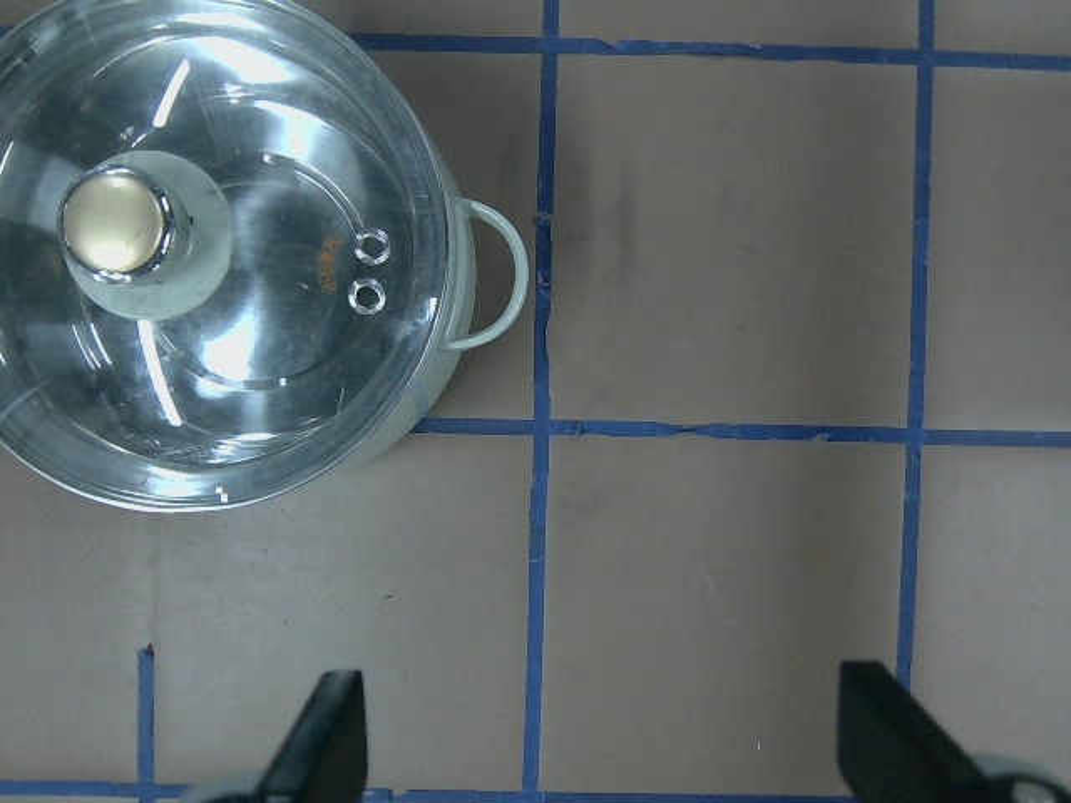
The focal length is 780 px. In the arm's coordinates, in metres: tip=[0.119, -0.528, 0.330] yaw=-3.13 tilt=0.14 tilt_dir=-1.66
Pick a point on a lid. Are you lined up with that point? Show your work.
Lid: at (225, 246)
Spot straight below the gripper: (553, 510)
Gap right in the image ~ -0.136 m
Gap up in the image ~ 0.129 m
Image right, in the arm's axes = (cos(yaw), sin(yaw)) = (cos(-3.13), sin(-3.13)) = (-1.000, -0.012)
Image up, in the arm's axes = (-sin(yaw), cos(yaw)) = (0.012, -1.000)
Move = gap right * image right + gap up * image up = -0.136 * (-1.000, -0.012) + 0.129 * (0.012, -1.000) = (0.138, -0.127) m
New position = tip + move = (0.119, -0.528) + (0.138, -0.127) = (0.257, -0.655) m
Distance to move = sqrt(0.138**2 + (-0.127)**2) = 0.188 m
Lined up (within 0.02 m)? 0.188 >= 0.02, so no
